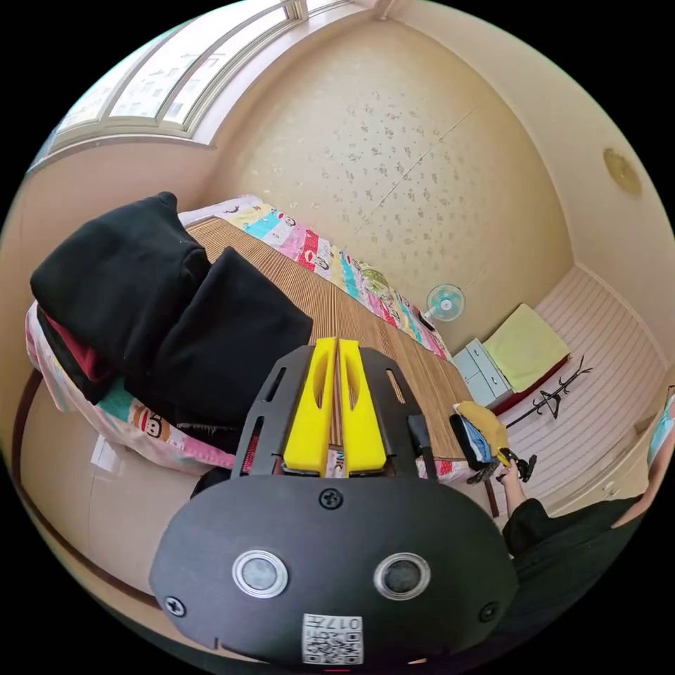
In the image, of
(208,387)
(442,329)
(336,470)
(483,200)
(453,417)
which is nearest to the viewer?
(208,387)

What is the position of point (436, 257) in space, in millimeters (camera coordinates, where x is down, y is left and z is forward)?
(-894, -966, 1767)

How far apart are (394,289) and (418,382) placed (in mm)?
1309

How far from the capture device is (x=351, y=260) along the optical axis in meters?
1.725

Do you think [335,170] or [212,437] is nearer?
[212,437]

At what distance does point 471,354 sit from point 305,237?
8.232ft

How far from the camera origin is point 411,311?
1.900 meters

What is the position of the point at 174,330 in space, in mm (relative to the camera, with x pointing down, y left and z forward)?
(-19, 207, 194)

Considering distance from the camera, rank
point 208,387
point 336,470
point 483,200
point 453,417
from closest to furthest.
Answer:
point 208,387
point 336,470
point 453,417
point 483,200

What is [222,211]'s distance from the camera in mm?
846

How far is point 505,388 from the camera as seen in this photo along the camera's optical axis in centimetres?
183.6

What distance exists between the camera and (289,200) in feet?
4.635

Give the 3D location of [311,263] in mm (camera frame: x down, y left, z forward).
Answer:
(-478, 176, 1087)

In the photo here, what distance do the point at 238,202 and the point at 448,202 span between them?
1773 millimetres

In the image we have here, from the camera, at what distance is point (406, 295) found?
6.759 feet

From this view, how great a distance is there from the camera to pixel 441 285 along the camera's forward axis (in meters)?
1.739

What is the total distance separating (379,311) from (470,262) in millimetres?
1406

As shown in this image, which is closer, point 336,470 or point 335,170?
point 336,470

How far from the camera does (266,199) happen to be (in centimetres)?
138.8

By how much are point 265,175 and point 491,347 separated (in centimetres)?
329.8

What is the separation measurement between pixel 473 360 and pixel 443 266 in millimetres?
1369

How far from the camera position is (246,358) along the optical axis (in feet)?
0.870

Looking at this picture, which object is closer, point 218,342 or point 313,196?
point 218,342
